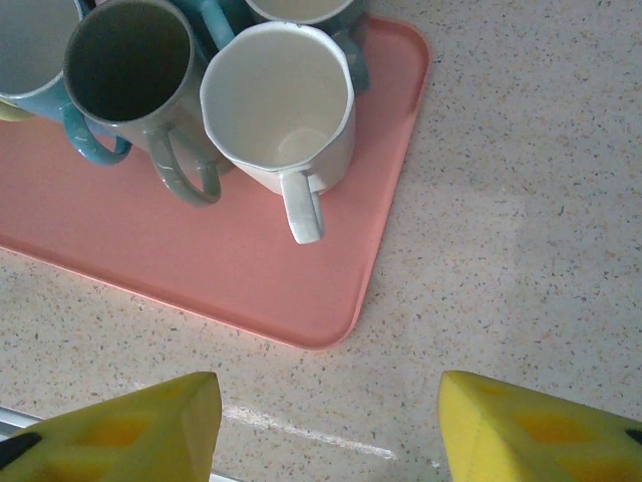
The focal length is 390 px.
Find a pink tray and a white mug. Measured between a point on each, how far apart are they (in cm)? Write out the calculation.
Pink tray: at (226, 261), depth ≈ 31.7 cm
White mug: at (277, 92), depth ≈ 25.9 cm
Offset across the image ≈ 12.3 cm
Depth offset = 31.7 - 25.9 = 5.8 cm
Distance = √(offset across the image² + depth offset²) = √(12.3² + 5.8²) = 13.6 cm
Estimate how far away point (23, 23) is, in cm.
26.1
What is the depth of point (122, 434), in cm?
7.1
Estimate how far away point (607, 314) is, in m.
0.280
